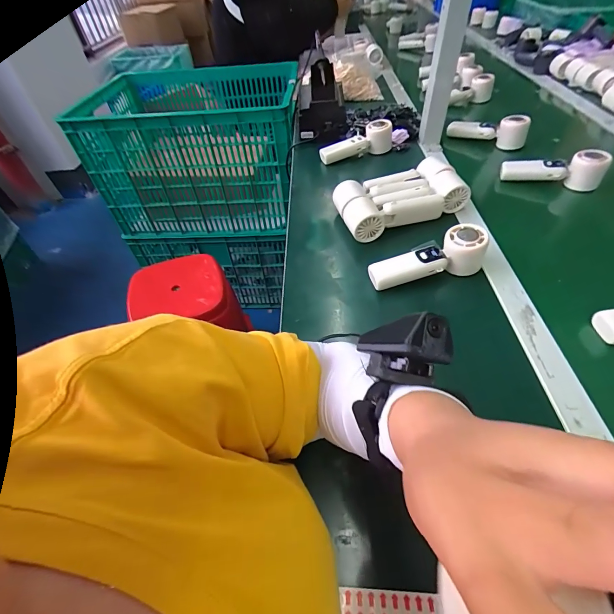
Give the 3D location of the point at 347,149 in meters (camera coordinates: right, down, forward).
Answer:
(0.089, -0.351, 0.742)

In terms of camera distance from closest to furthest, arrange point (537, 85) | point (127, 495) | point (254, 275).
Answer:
point (127, 495) < point (537, 85) < point (254, 275)

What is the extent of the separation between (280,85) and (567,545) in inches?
58.93

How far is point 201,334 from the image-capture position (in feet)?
0.75

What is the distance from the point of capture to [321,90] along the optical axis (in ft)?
2.43

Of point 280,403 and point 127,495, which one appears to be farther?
point 280,403

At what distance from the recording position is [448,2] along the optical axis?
59.0 cm

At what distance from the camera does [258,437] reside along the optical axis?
0.804 feet

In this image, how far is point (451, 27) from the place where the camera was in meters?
0.61

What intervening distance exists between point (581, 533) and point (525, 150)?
2.943ft

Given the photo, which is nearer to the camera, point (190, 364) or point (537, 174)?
point (190, 364)

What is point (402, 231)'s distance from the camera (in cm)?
57.2

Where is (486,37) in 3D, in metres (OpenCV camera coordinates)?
(0.832, -1.248, 1.545)

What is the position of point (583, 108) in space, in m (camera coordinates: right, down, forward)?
(0.721, -0.520, 0.872)

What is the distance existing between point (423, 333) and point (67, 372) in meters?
0.19

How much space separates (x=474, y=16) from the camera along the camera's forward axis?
1.47 meters

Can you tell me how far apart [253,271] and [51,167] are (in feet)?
5.45

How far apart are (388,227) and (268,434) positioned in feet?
1.40

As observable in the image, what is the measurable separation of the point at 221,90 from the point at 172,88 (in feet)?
0.92

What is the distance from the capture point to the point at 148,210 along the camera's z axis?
1.15 meters

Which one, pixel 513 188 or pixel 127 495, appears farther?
pixel 513 188

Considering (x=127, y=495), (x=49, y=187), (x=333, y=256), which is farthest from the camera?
(x=49, y=187)

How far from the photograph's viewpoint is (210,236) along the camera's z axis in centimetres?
121.9
